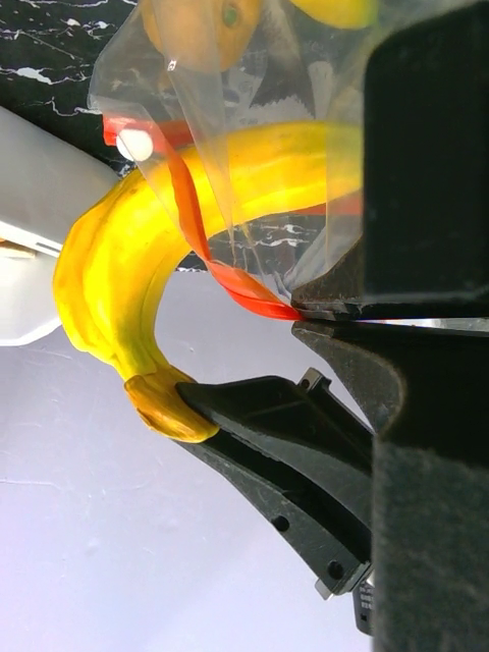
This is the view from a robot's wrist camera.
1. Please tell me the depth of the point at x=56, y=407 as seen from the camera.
around 27.1 inches
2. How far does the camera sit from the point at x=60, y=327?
around 28.4 inches
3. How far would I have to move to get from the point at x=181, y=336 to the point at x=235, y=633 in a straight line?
around 17.3 inches
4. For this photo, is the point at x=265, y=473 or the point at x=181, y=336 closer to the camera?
the point at x=265, y=473
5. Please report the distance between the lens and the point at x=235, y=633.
around 25.6 inches
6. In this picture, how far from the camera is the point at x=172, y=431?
around 7.9 inches
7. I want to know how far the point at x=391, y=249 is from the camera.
around 1.4 inches
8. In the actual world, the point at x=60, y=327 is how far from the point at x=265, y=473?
around 23.3 inches
